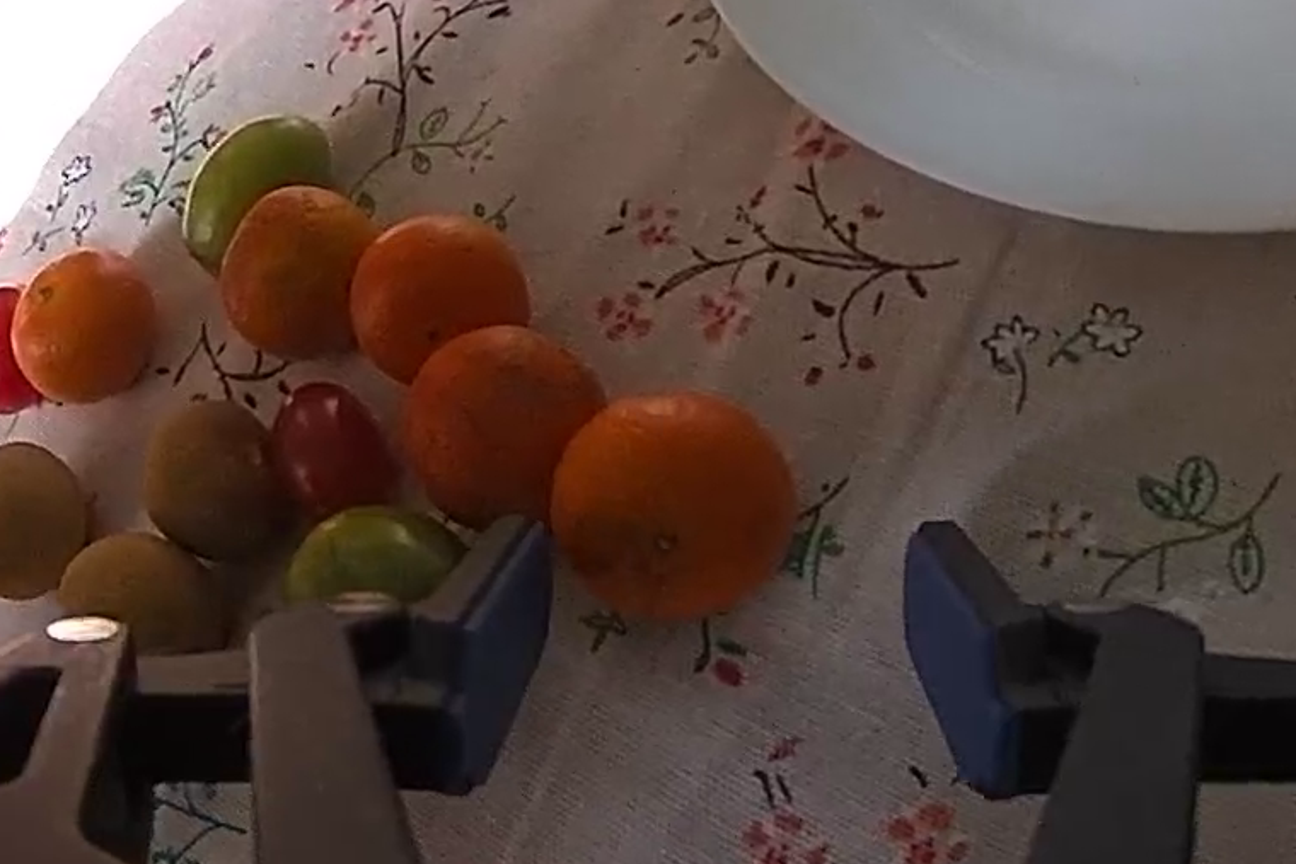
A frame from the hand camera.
For the small orange at (676, 500), is its width over 1 cm? Yes or no?
Yes.
Work out how far the small orange at (676, 500) is from the camera's viewpoint. I need it in centimetres. Just the number.
16.4
